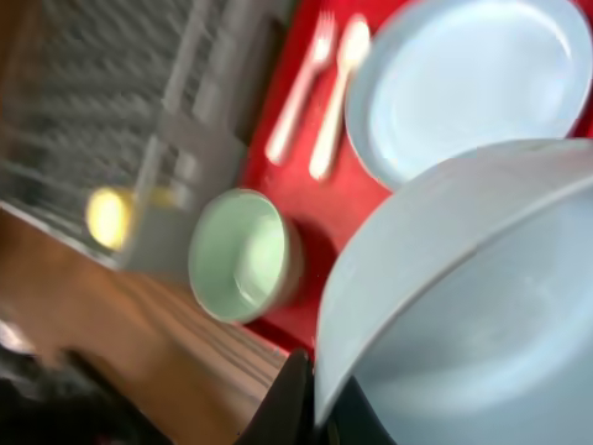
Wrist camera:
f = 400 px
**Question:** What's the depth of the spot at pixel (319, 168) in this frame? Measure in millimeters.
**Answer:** Approx. 384 mm

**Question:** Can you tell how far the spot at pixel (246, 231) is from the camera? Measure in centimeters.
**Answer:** Approx. 41.5 cm

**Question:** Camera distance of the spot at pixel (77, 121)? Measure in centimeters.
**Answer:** Approx. 68.5 cm

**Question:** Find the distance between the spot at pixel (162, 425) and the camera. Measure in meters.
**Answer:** Approx. 0.453 m

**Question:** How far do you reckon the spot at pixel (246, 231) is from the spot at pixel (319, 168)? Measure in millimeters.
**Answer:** Approx. 100 mm

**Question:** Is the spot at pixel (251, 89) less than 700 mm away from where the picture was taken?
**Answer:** Yes

